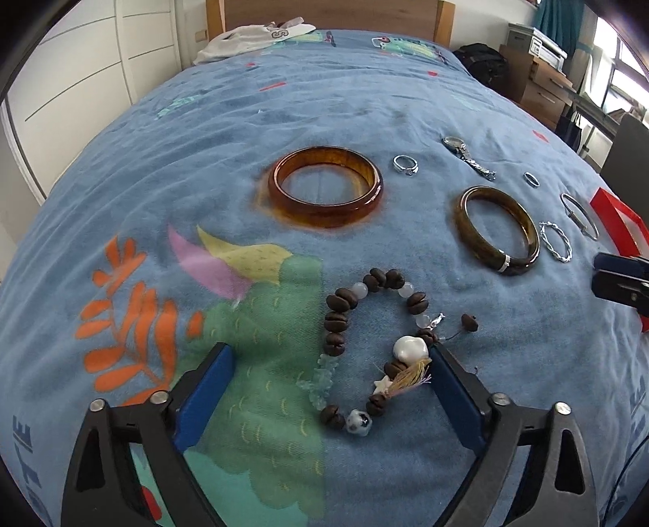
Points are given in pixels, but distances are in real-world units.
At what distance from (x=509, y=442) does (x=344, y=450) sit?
0.06 metres

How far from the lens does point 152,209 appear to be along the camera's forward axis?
0.14 m

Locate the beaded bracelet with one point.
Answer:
[373,349]

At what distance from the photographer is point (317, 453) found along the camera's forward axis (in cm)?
8.2

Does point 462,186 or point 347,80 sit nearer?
point 462,186

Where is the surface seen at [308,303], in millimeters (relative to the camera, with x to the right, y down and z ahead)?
(-10, 12, 113)

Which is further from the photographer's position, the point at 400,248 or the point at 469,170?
the point at 469,170

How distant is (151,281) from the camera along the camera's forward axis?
11.8 cm

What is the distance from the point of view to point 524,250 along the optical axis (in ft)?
0.46

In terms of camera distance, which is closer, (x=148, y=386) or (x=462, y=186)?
(x=148, y=386)

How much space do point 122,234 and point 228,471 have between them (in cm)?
16.8

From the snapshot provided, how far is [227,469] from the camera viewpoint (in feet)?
0.24

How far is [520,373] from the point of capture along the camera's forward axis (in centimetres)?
9.7

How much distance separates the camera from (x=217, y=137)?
0.642 feet

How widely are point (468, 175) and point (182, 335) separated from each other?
23.1cm

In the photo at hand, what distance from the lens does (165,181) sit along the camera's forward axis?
6.32 inches

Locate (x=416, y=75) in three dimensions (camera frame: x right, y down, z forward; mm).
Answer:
(211, -491, 436)

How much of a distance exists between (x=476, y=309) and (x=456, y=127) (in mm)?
241
